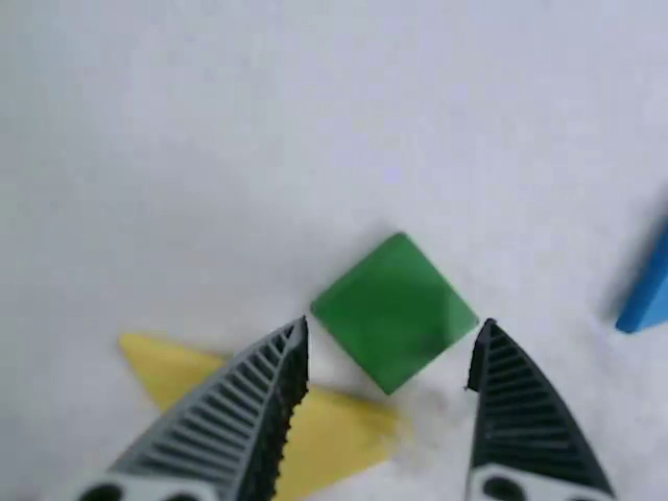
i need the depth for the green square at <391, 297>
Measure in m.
Approximately 0.133 m.

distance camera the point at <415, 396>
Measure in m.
Approximately 0.146 m.

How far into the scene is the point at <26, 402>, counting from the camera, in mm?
Approximately 139 mm.

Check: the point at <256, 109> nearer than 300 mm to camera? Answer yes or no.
Yes.

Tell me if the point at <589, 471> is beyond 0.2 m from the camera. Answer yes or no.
No.

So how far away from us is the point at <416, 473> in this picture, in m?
Approximately 0.151 m.

